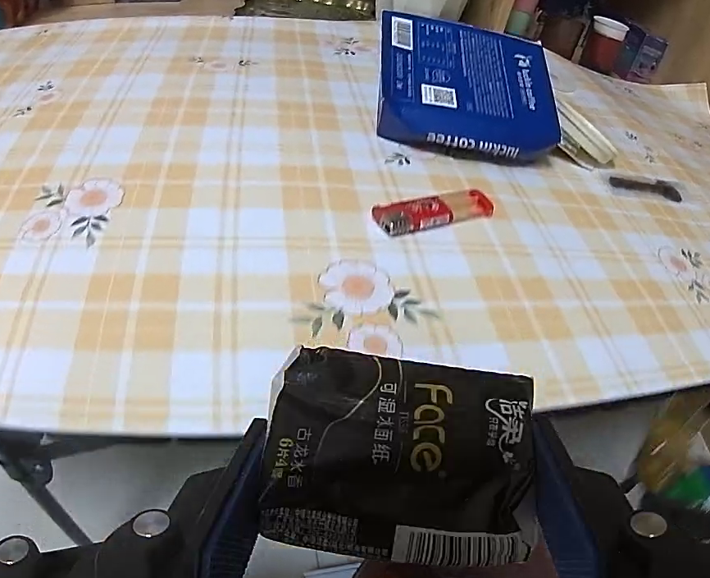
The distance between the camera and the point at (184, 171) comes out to 313 mm.
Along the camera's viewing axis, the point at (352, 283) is 267 mm out.
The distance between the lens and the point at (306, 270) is 268 mm.
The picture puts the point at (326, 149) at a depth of 358 mm.
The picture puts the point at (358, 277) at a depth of 271 mm.
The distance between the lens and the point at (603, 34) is 707 mm.
